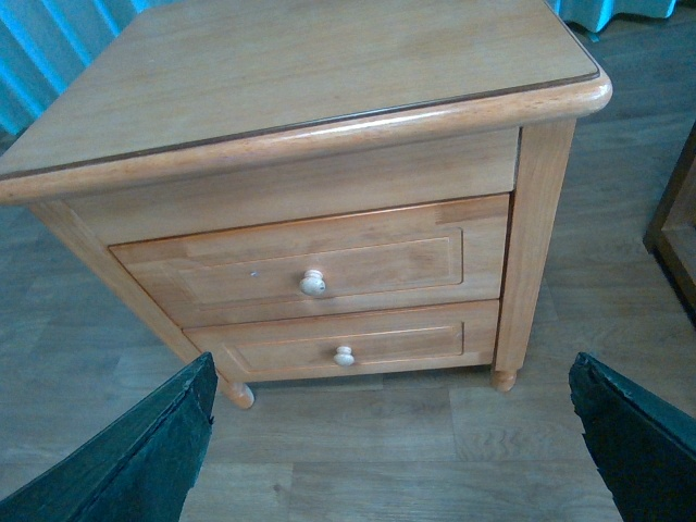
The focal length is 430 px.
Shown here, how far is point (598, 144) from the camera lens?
98.4 cm

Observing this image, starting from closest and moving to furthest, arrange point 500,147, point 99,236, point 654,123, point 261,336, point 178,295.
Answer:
point 500,147 → point 99,236 → point 178,295 → point 261,336 → point 654,123

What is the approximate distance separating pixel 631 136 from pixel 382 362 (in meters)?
0.843

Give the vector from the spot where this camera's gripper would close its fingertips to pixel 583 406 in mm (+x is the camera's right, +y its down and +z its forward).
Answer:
(41, 7, -10)

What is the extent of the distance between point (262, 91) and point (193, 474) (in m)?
0.322

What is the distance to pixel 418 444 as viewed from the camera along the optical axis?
2.034 feet

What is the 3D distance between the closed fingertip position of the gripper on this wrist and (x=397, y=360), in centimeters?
47.6

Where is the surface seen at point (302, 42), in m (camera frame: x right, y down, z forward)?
(-0.044, -0.212, 0.408)

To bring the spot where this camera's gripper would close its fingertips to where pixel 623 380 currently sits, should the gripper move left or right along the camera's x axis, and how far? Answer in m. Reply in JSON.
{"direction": "right", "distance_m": 0.048}

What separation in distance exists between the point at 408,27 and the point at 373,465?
0.548 meters

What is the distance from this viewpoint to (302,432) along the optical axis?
668 millimetres

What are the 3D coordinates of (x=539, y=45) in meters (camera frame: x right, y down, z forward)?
(0.139, -0.161, 0.312)

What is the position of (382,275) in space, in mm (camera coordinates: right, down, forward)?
(32, 9, 426)

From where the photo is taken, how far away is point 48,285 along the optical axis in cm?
104.2

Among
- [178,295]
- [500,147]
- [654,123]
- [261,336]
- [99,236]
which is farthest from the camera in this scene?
[654,123]

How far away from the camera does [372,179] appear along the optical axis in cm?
33.6

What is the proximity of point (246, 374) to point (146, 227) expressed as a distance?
29.2 cm

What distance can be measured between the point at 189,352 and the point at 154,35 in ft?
1.303

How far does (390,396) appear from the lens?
674mm

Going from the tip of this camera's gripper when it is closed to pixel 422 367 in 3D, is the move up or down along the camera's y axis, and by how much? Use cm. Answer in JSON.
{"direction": "down", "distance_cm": 11.2}

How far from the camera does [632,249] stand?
2.518 feet

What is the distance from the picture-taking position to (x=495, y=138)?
304 millimetres

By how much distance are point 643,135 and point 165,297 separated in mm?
1059

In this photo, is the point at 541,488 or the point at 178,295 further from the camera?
the point at 541,488

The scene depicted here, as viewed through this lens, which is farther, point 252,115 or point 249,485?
point 249,485

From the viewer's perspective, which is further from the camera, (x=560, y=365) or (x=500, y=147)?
(x=560, y=365)

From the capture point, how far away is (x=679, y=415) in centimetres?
7.8
